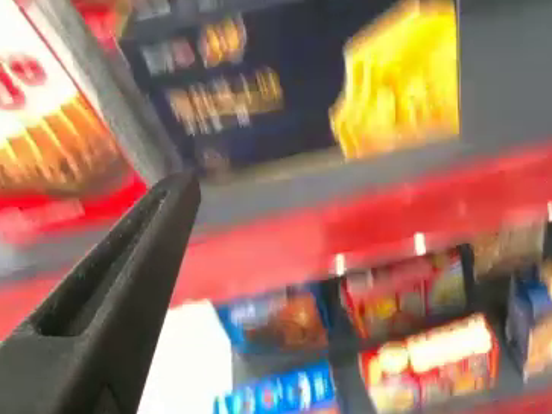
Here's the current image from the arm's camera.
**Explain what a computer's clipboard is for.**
It temporarily holds copied or cut content so that it can be pasted somewhere else.

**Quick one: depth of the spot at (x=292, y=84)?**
25.1cm

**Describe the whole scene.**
This is a blurry, tilted view of what look like store shelves holding colorful packaged goods. A red strip runs across the middle, with large packages or pictures of food above it and smaller blue and red packages below. A black gripper finger reaches in from the left.

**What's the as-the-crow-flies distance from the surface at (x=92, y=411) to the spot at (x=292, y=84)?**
20.0cm

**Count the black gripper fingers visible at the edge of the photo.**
There is one black gripper finger visible.

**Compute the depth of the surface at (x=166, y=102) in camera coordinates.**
26.0cm

